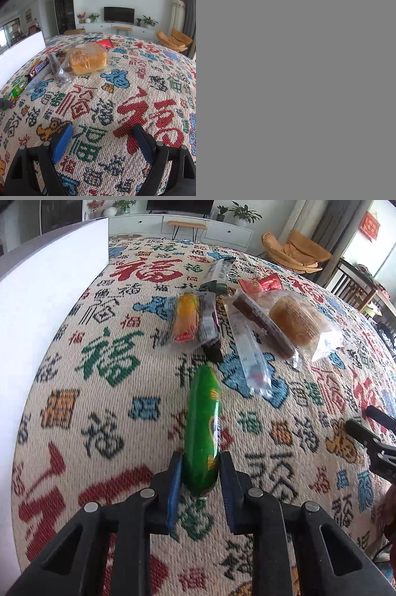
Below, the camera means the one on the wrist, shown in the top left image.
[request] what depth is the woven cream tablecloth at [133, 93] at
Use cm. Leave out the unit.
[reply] 14.9
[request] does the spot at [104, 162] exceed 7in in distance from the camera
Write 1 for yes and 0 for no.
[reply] 0
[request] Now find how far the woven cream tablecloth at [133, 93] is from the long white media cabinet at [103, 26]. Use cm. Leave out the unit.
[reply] 274.7
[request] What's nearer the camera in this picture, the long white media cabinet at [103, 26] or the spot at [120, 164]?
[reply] spot at [120, 164]
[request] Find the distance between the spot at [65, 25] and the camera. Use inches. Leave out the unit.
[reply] 91.2
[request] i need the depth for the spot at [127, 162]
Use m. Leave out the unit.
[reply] 0.084
